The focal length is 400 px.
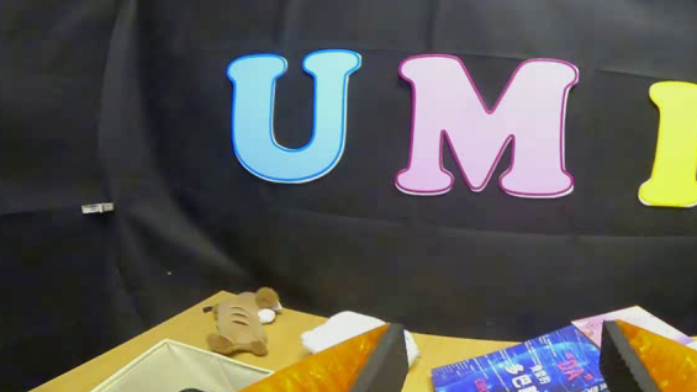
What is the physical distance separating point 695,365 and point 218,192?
1.05 meters

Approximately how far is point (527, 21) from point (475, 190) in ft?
1.36

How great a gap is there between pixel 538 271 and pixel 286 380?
0.78 meters

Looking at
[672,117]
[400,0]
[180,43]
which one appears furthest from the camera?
[180,43]

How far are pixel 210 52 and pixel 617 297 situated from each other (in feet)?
3.97

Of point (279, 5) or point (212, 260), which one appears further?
point (212, 260)

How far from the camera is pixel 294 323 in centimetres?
87.6

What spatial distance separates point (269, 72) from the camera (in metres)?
0.91

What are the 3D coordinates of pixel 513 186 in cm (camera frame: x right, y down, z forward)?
(32.5, -1.9, 75.3)

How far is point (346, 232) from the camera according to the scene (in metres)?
0.90

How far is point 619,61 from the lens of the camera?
2.051ft

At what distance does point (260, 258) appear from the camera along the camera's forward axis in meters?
1.02

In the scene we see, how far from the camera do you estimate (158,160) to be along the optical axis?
3.640 feet

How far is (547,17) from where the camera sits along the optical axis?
66.5 centimetres

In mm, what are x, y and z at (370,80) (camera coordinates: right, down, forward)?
(36, -273, 822)

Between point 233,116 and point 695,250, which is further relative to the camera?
point 233,116

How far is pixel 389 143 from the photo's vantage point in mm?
828
